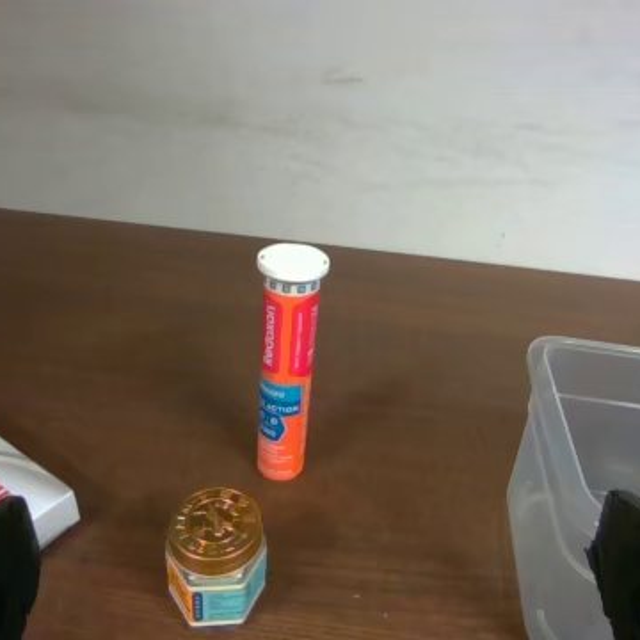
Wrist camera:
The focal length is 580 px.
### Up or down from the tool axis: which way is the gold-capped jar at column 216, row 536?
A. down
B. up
A

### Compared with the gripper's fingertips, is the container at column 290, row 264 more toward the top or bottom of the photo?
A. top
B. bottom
A

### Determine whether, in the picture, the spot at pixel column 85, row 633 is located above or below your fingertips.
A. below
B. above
A

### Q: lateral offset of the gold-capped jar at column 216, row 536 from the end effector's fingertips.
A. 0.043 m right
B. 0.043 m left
B

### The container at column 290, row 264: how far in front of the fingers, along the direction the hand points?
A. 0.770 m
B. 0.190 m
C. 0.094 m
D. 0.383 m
B

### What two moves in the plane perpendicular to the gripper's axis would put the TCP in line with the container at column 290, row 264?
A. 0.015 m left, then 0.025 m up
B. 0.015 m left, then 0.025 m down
B

